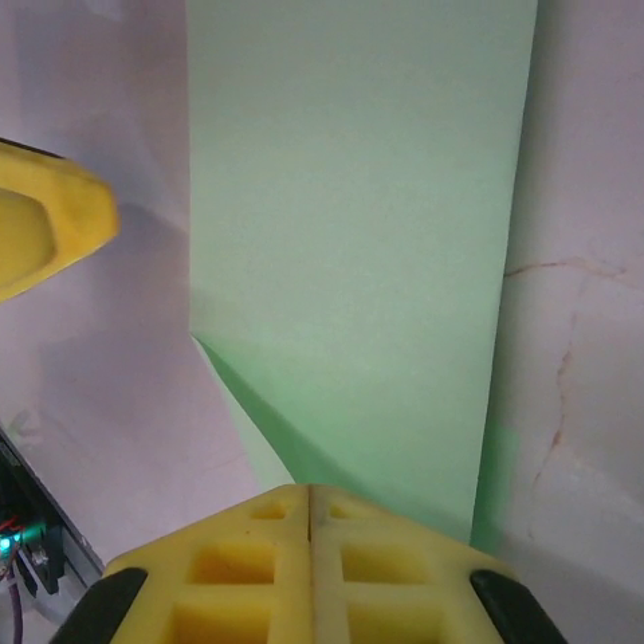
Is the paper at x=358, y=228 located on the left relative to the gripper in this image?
nope
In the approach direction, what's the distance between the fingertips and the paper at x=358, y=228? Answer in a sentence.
For the fingertips to be even with the paper at x=358, y=228, the arm must advance 6 centimeters.
